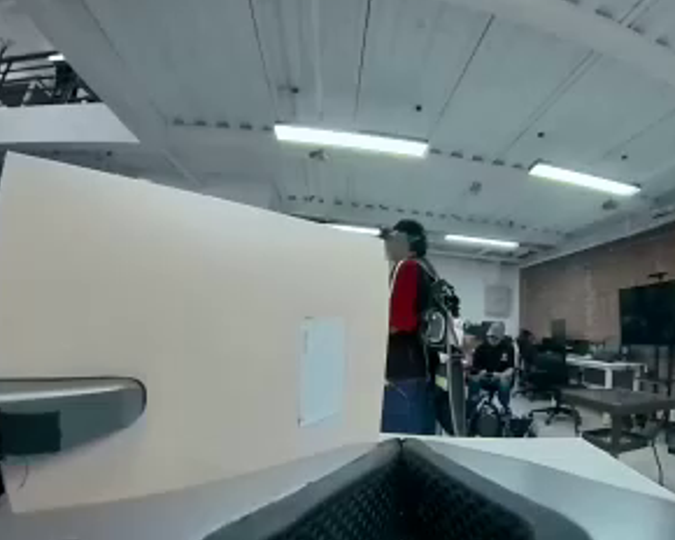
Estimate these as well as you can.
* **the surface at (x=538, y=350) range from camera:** 410.2 centimeters
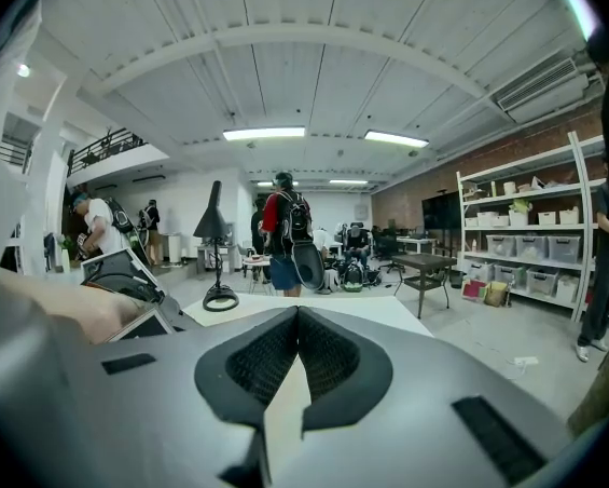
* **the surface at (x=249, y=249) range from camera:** 363.1 centimeters
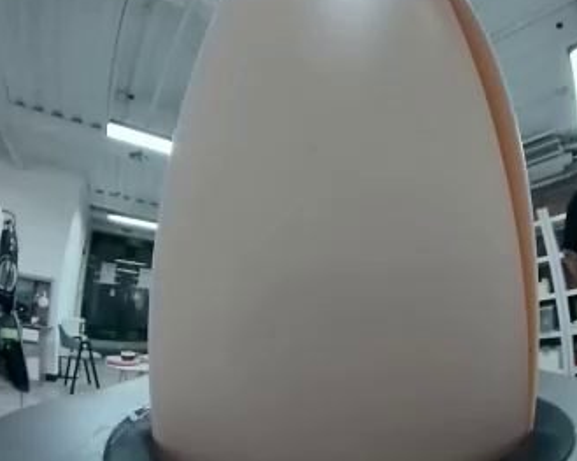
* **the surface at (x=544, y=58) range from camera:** 129.7 centimeters
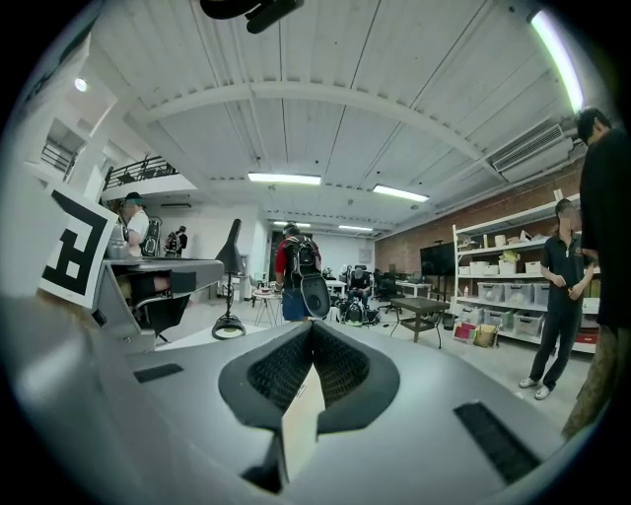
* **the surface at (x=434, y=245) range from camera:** 320.6 centimeters
